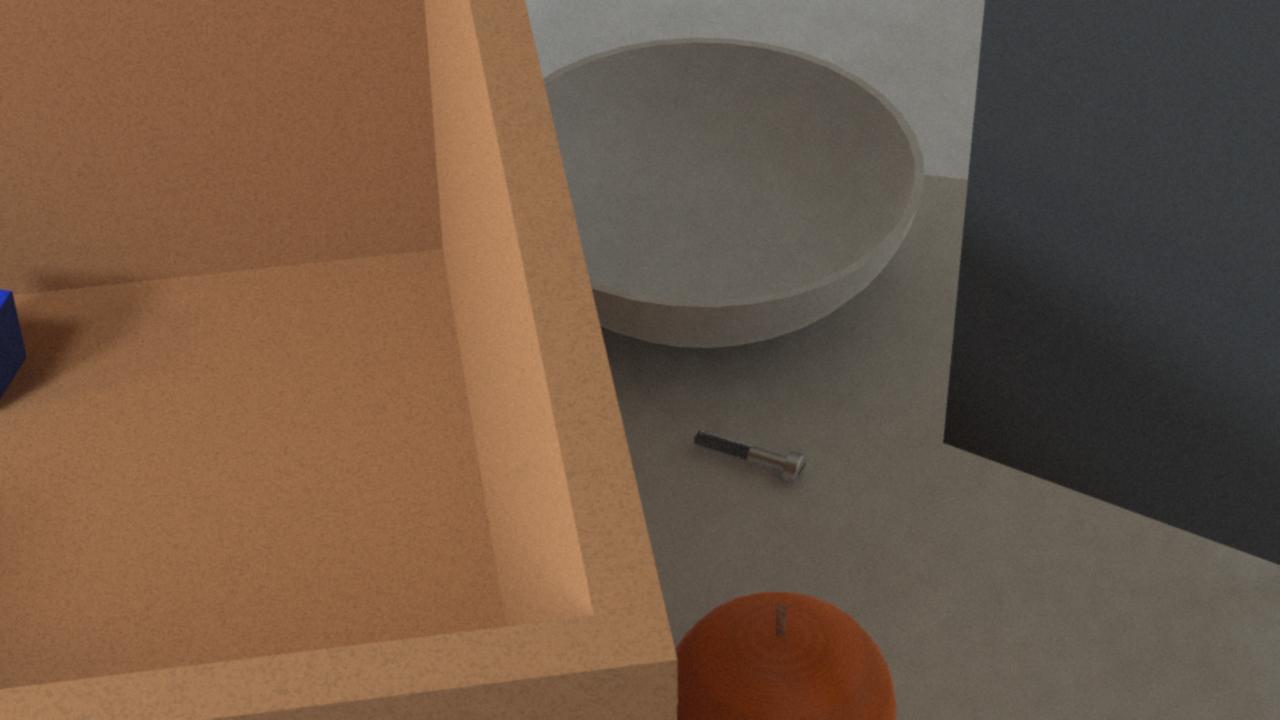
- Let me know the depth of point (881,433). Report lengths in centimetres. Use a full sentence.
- Seen from the camera, point (881,433) lies at a depth of 81.8 cm.
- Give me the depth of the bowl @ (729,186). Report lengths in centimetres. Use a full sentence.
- The bowl @ (729,186) is at a depth of 90.2 cm.
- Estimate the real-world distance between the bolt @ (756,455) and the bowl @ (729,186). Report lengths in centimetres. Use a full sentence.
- The bolt @ (756,455) and the bowl @ (729,186) sit about 13.5 cm from each other.
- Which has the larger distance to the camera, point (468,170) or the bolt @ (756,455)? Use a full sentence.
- Checking point (468,170) against the bolt @ (756,455), the farther from the camera turns out to be the bolt @ (756,455).
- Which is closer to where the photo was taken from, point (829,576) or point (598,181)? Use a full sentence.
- In this photo, of point (829,576) and point (598,181), the one closer to the camera is point (829,576).
